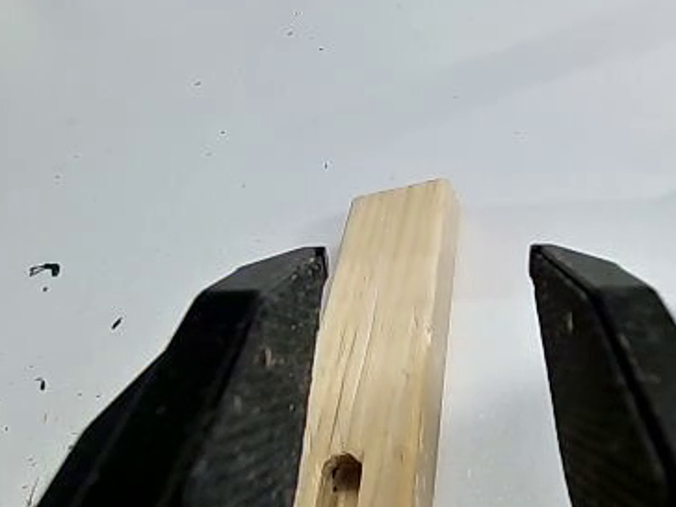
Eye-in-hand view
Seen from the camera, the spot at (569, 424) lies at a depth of 7.6 cm.
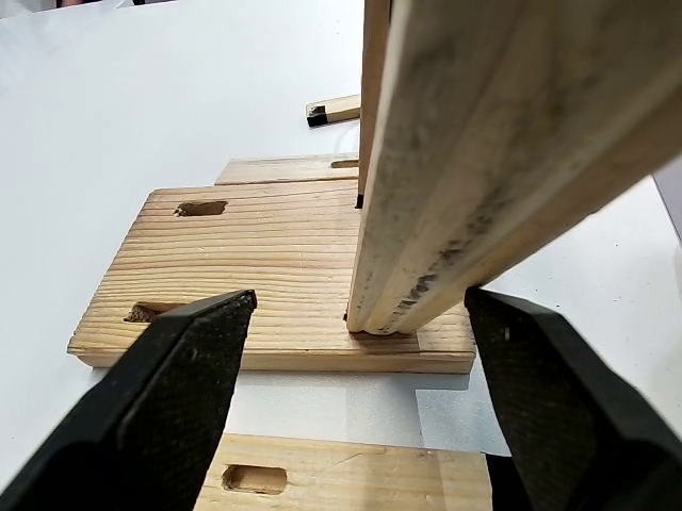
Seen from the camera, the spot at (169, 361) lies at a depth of 5.9 cm.
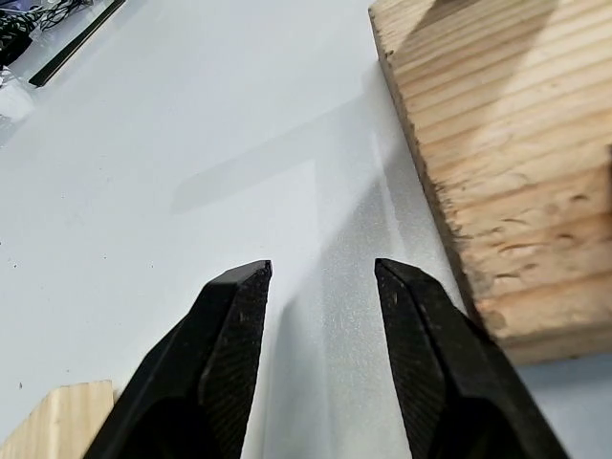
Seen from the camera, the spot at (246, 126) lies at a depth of 18.7 cm.
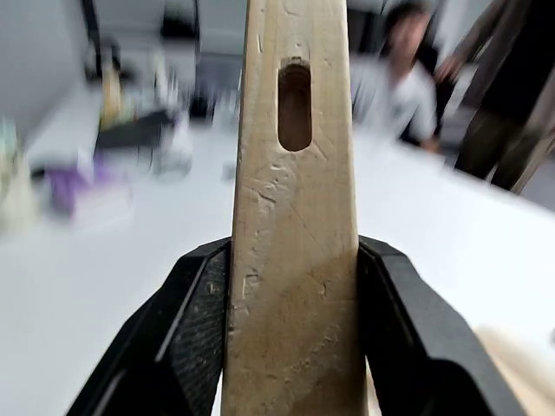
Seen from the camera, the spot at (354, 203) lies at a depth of 8.3 cm.
